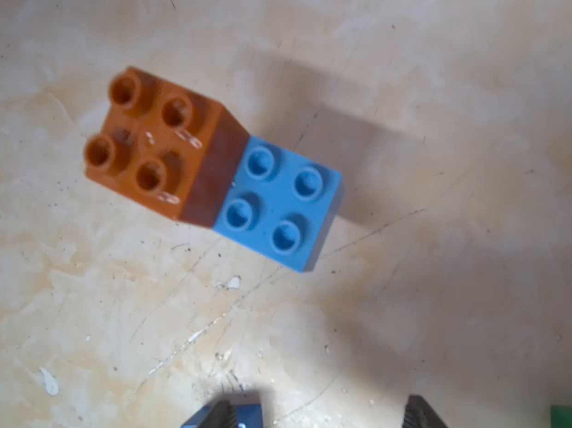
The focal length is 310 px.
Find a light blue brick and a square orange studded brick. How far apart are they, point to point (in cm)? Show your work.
Light blue brick: at (280, 206), depth ≈ 9.6 cm
Square orange studded brick: at (164, 154), depth ≈ 8.1 cm
Gap in the image plane ≈ 3.1 cm
Depth gap = 9.6 - 8.1 = 1.5 cm
Total distance = sqrt(gap in the image plane^2 + depth gap^2) = sqrt(3.1^2 + 1.5^2) = 3.4 cm
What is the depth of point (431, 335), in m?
0.144
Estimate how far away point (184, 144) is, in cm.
8.1
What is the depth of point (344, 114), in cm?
15.6
